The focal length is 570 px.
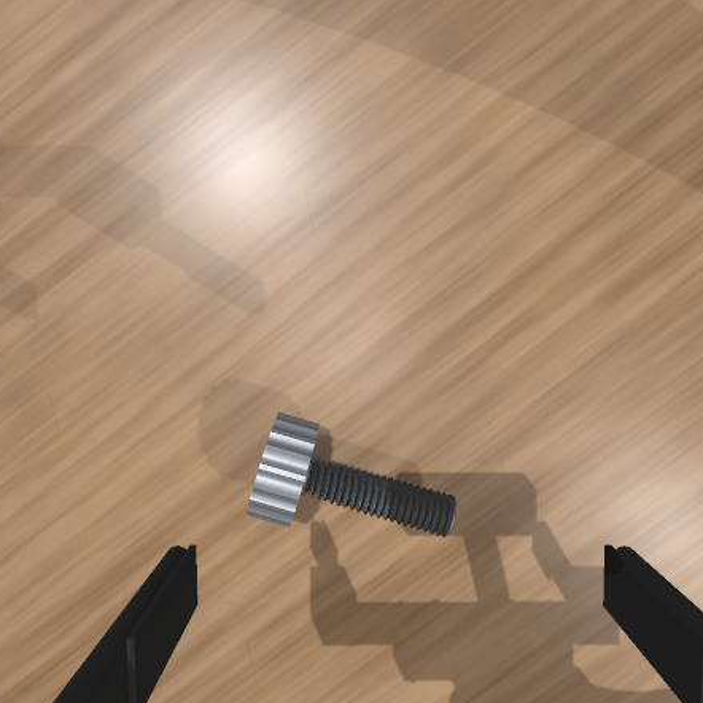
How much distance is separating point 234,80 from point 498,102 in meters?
0.128

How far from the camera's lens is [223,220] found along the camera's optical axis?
0.904 feet

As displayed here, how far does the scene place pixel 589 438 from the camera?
0.943ft

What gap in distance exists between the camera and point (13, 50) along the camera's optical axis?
268mm

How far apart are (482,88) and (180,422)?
0.220m

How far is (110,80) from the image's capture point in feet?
0.884

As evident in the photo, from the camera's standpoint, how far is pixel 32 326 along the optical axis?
27.8 cm

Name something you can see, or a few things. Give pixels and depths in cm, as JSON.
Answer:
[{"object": "bolt", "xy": [337, 484], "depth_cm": 25.5}]

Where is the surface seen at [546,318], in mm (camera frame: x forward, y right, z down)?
(282, 96, -16)

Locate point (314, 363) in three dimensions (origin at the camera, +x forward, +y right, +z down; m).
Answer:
(0.282, -0.019, 0.006)

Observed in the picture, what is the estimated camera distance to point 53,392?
0.920ft

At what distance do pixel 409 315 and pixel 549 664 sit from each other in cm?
19.3

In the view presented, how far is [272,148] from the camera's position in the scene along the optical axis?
274 mm

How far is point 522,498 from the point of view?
28.9 centimetres
